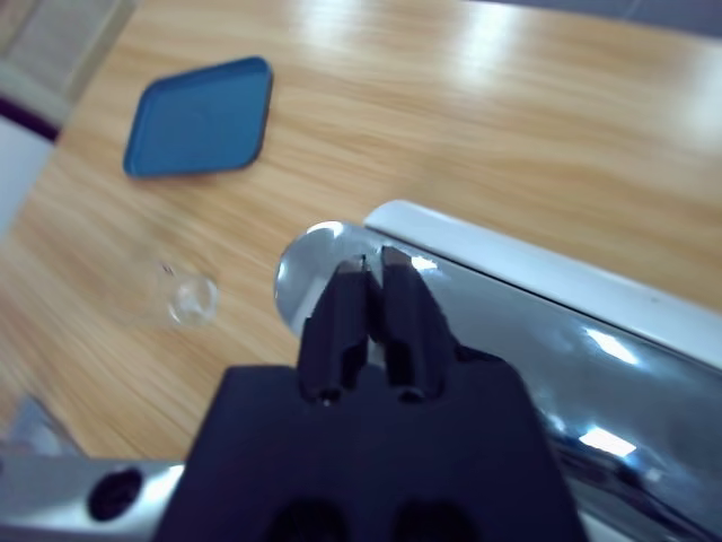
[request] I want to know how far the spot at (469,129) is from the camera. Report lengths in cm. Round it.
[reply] 36
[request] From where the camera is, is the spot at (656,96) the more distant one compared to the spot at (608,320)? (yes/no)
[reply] Yes
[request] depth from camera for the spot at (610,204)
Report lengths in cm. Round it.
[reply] 30
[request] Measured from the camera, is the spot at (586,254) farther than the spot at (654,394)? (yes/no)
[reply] Yes
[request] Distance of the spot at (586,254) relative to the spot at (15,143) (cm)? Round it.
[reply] 95
